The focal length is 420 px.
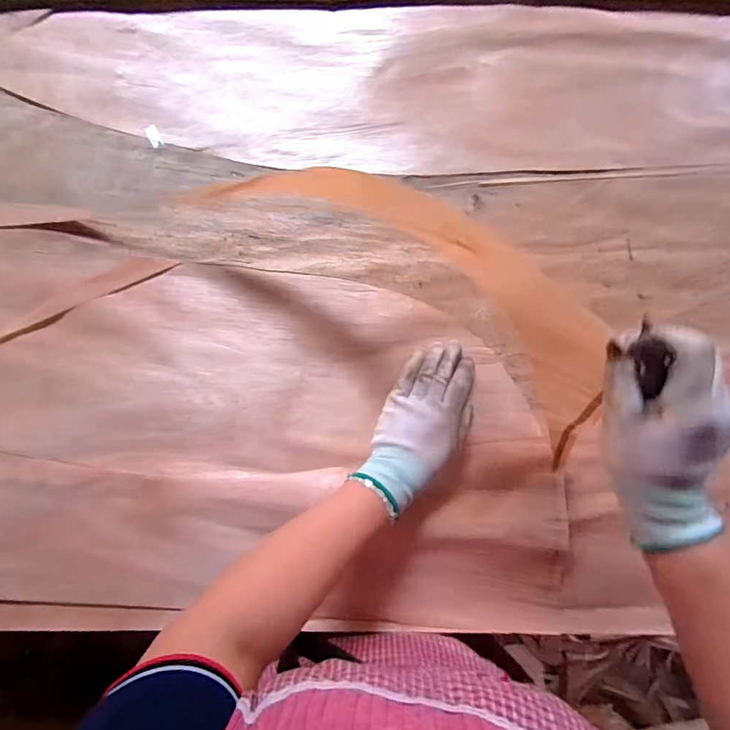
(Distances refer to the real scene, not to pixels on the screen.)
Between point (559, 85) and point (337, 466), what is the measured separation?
1.715ft

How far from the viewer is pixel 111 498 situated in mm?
481

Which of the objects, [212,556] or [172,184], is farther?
[172,184]

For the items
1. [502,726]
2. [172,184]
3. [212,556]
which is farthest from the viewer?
[172,184]

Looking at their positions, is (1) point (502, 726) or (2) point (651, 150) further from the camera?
(2) point (651, 150)

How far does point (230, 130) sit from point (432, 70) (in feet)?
0.849

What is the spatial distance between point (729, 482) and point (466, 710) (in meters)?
0.432

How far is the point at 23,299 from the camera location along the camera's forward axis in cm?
47.2

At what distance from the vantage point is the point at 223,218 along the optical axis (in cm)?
50.5

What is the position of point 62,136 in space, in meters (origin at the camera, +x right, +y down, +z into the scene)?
(-0.388, -0.291, 0.516)

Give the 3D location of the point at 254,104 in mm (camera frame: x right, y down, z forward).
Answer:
(-142, -325, 524)

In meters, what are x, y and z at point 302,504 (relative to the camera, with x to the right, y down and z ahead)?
(-0.071, 0.154, 0.457)

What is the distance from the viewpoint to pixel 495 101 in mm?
524

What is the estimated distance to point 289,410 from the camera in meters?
0.481

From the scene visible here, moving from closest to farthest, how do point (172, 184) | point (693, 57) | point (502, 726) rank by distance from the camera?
point (502, 726)
point (172, 184)
point (693, 57)

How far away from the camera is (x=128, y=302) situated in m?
0.486

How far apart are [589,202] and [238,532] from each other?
21.92 inches

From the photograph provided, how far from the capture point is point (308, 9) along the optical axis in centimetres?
54.1

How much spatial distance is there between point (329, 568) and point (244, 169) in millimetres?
459

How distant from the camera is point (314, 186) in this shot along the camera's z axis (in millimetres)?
511

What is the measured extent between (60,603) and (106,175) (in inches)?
21.28

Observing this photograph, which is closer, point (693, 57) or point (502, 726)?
point (502, 726)

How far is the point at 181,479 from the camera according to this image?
46.4cm
